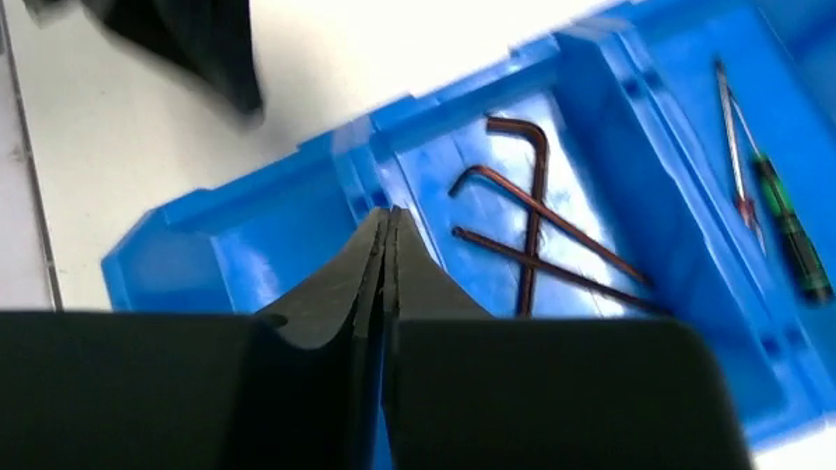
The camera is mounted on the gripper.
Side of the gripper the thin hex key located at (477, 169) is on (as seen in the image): right
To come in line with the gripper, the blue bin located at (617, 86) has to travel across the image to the left.
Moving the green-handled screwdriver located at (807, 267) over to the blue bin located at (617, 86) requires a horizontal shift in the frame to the left.
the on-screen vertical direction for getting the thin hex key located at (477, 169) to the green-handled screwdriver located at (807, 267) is down
